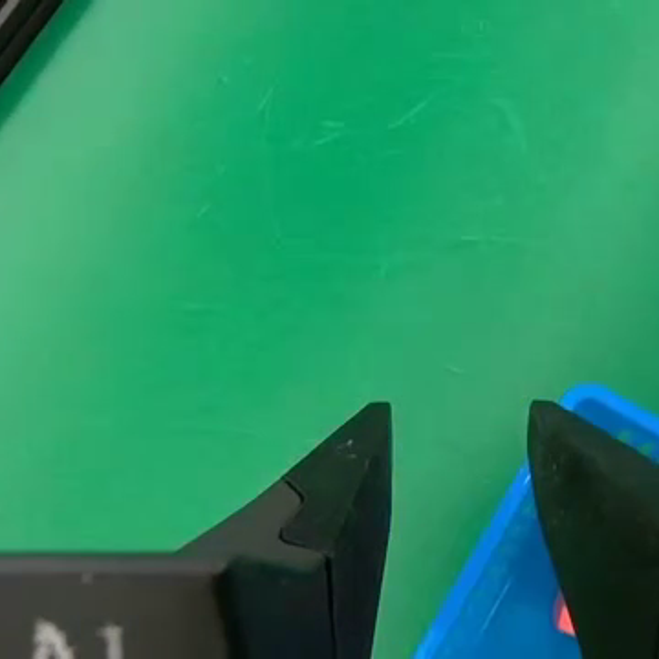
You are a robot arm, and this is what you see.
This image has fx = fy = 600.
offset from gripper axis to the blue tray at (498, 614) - 22mm right, 107mm down
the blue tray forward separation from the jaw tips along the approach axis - 65mm
